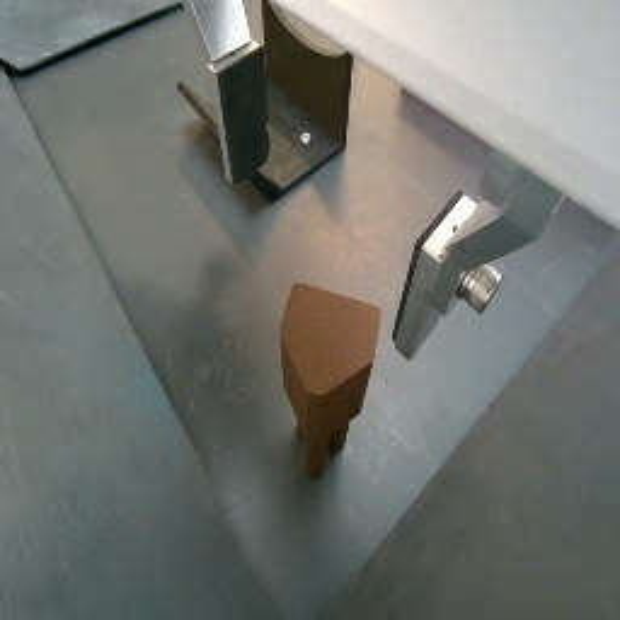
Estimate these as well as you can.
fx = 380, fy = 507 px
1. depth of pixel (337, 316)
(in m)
The depth is 0.159 metres.
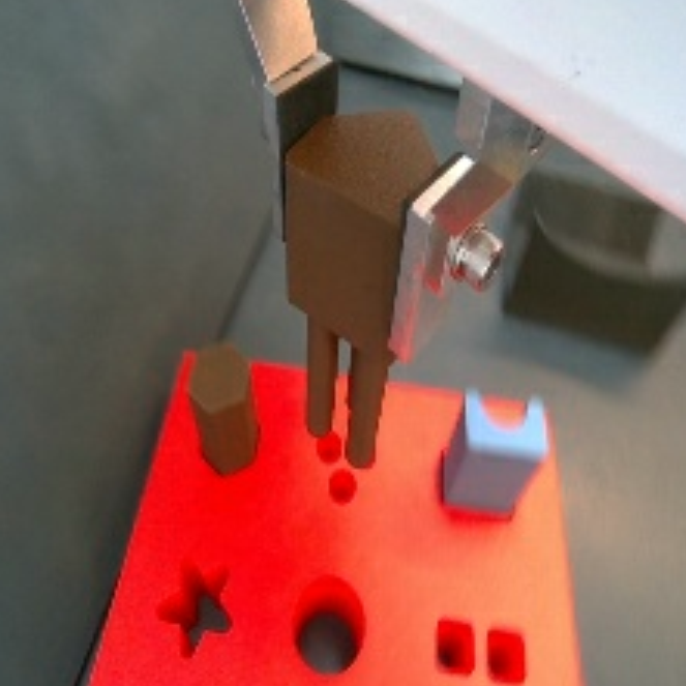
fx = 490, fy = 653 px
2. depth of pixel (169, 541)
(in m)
The depth is 0.251 metres.
